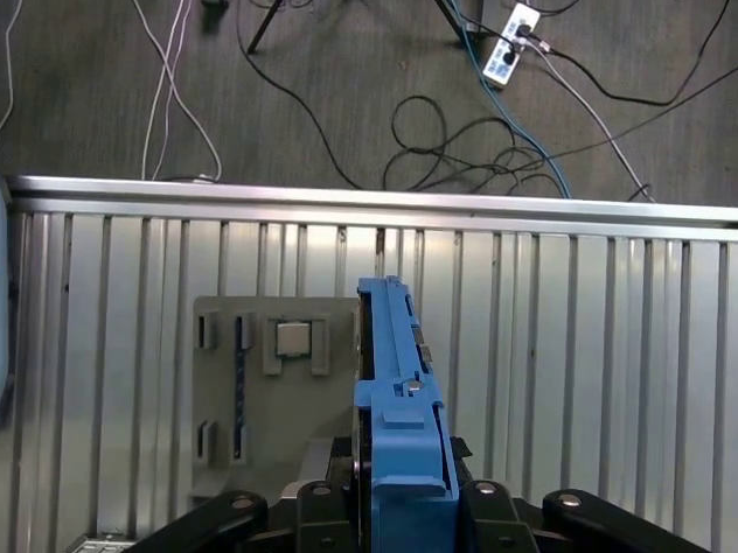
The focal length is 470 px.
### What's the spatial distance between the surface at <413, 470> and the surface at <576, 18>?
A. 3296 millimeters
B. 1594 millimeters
B. 1594 millimeters

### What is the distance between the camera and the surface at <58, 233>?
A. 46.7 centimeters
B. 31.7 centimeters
A. 46.7 centimeters

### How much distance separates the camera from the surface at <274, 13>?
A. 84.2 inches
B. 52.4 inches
B. 52.4 inches

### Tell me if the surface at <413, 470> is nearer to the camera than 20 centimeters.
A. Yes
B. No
A. Yes

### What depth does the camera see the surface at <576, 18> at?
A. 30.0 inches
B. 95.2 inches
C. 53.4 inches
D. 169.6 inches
C. 53.4 inches

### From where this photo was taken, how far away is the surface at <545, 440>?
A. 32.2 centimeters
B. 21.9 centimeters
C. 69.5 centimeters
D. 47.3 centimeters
D. 47.3 centimeters

